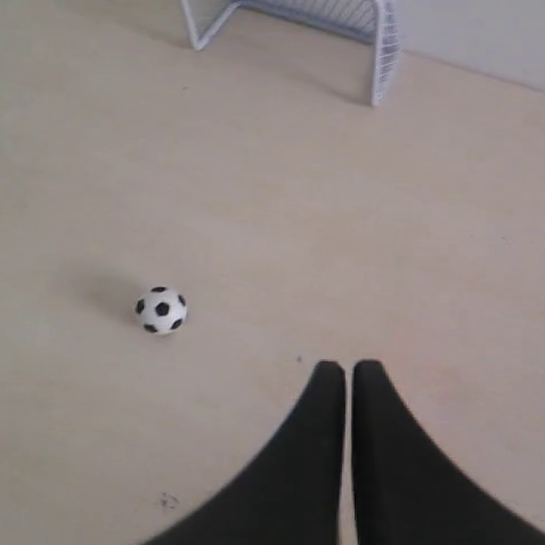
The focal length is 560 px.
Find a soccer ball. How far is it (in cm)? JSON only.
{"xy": [161, 310], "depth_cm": 40.2}
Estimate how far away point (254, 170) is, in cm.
50.8
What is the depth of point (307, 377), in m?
0.41
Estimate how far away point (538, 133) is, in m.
0.54
